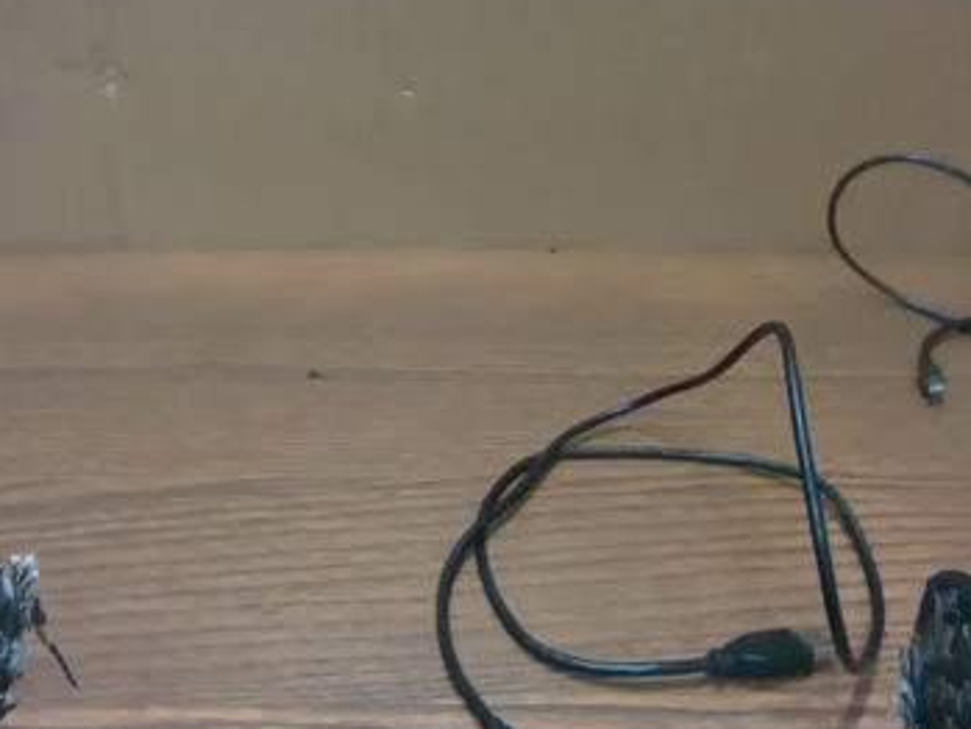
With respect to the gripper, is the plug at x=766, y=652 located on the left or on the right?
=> Right.
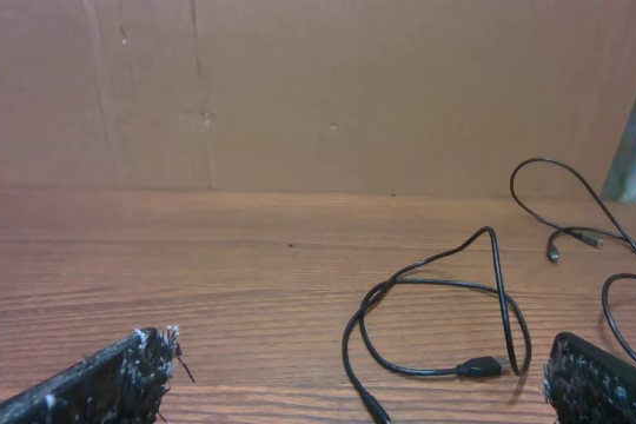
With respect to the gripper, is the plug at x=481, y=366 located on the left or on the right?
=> Right.
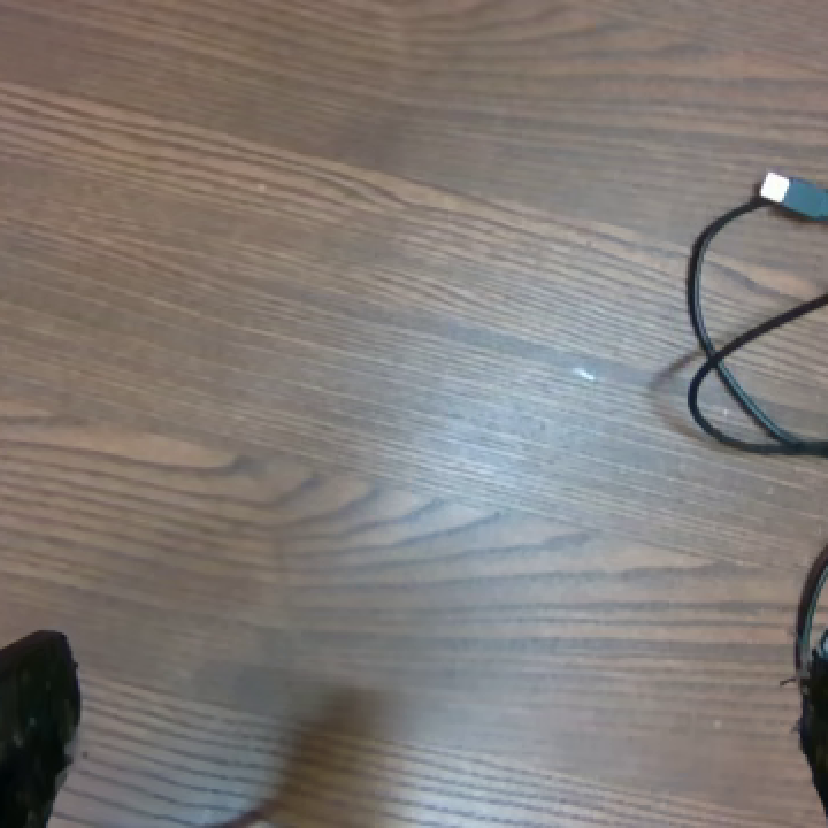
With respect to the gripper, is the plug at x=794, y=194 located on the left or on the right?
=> Right.
